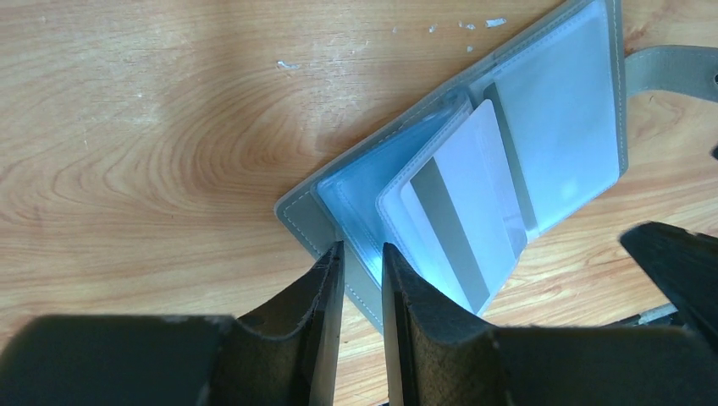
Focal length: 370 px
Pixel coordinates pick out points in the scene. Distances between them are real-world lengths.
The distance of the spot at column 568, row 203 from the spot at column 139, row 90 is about 19.0 cm.
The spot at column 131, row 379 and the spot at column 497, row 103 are 14.6 cm apart.
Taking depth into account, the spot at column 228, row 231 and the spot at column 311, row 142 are 4.5 cm apart.
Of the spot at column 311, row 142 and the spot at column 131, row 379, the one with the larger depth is the spot at column 311, row 142.
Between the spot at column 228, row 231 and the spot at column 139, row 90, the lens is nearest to the spot at column 139, row 90.
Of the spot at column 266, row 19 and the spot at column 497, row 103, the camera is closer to the spot at column 266, row 19.
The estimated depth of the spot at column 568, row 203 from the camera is 18.6 cm.
